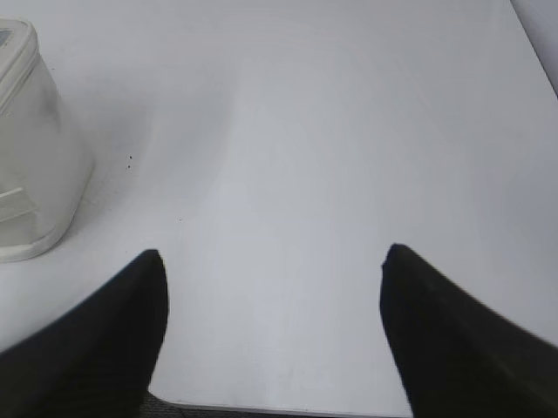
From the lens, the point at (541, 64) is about 52.9 cm away.
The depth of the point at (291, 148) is 43.0 cm.
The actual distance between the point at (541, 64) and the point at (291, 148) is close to 34.4 cm.
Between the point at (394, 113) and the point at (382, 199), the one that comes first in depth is the point at (382, 199).
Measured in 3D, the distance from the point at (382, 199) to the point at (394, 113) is 11.5 cm.
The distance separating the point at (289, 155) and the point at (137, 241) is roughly 16.4 cm.
